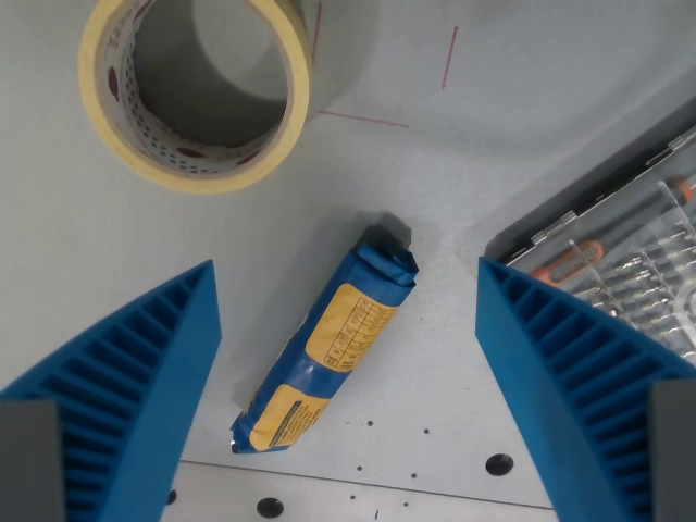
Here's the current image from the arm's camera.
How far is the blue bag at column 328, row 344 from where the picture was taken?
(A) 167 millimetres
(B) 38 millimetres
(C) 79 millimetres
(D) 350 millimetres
D
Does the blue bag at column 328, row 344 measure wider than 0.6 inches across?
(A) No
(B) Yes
B
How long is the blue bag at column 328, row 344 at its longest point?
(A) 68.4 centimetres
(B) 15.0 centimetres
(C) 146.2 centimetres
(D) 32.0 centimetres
B
